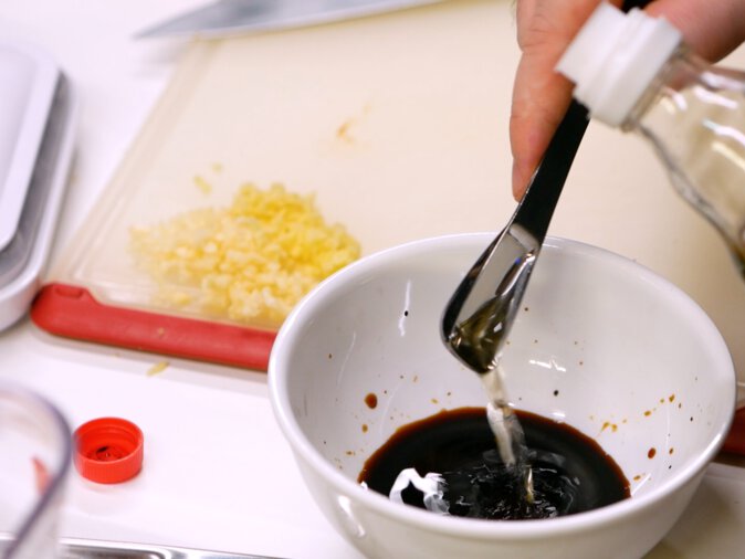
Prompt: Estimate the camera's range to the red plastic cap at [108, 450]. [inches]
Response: 22.1 inches.

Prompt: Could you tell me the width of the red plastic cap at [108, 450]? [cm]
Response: 2.3 centimetres.

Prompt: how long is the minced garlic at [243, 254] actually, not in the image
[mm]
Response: 82 millimetres.

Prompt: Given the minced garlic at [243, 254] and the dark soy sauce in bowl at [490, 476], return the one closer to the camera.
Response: The dark soy sauce in bowl.

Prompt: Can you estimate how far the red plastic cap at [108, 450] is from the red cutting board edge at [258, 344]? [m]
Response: 0.070 metres.

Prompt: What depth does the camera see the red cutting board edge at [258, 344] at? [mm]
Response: 605 millimetres.

